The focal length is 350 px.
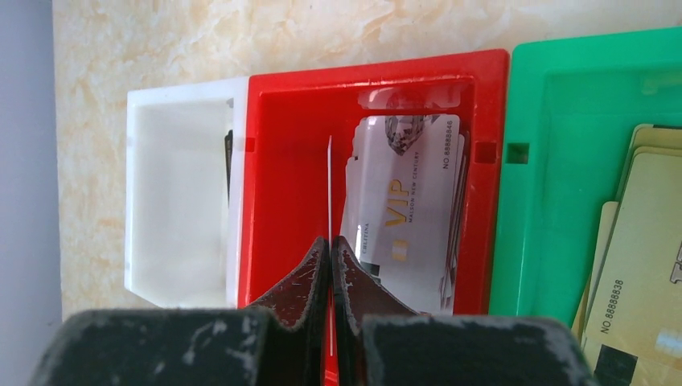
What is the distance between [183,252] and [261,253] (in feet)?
0.412

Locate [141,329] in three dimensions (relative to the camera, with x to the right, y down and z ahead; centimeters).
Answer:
(-1.9, 1.3, 3.2)

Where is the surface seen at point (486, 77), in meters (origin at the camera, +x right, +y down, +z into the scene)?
(0.049, -0.040, 0.116)

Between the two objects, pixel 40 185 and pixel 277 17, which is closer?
pixel 277 17

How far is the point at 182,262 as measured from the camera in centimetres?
27.5

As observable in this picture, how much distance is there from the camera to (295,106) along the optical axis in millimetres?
175

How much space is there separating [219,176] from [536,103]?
0.818 feet

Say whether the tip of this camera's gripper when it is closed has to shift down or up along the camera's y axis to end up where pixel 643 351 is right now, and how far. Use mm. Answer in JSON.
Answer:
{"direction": "down", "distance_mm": 46}

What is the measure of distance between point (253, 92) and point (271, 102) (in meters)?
0.010

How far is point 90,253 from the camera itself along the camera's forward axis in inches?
17.77

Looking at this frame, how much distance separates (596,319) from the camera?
0.154 metres

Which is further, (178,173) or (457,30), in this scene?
(178,173)

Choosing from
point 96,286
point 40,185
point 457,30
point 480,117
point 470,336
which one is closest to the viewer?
point 470,336

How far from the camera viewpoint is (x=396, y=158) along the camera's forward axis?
0.638 feet

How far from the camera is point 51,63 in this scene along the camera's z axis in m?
0.526

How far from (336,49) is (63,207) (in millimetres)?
486

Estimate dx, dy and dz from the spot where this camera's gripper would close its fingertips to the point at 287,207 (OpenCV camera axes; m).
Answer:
(-0.026, -0.014, 0.046)

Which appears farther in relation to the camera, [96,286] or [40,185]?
[40,185]

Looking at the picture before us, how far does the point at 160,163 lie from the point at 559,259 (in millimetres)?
259

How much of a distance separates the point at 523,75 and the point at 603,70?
2.1 cm

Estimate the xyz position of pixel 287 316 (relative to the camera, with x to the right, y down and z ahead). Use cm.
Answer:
(-1.1, 2.4, 7.0)

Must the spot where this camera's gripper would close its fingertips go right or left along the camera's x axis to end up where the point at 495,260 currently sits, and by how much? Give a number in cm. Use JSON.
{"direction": "right", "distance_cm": 5.6}

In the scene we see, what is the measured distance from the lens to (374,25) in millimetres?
223

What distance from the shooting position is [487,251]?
11.7cm

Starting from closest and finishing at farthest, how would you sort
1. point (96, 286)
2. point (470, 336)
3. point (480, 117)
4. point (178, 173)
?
1. point (470, 336)
2. point (480, 117)
3. point (178, 173)
4. point (96, 286)

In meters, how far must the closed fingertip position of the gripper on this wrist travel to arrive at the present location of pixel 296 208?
0.058

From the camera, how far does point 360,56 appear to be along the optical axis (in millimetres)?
229
